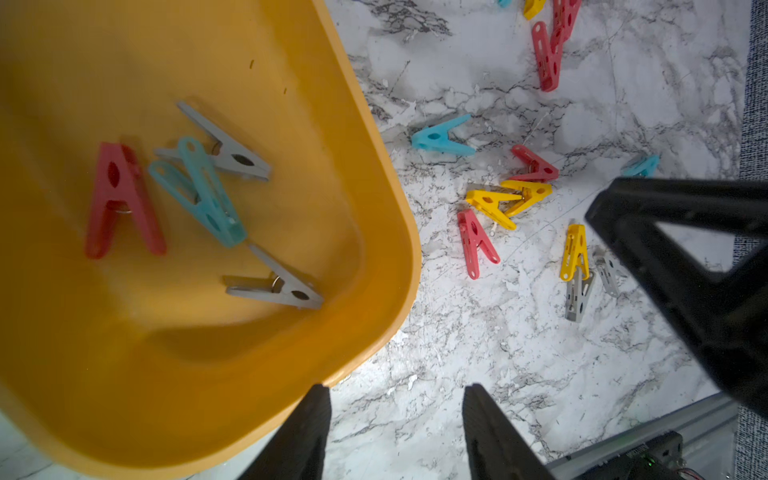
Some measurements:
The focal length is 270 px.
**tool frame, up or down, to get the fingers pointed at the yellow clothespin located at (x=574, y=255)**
down

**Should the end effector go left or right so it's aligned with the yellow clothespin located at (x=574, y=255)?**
right

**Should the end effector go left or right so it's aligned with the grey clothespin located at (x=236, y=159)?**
left

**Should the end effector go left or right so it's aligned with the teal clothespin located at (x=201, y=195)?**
left

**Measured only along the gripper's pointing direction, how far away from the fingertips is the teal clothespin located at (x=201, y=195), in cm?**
7.6

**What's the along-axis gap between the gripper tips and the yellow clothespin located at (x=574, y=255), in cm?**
16.7

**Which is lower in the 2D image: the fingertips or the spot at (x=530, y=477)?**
the spot at (x=530, y=477)

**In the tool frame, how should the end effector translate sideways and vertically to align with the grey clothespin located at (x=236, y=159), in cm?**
left by 8.9, up by 5.9

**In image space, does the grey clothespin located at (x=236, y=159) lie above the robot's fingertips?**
yes

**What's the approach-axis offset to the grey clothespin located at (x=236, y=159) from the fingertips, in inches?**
3.8

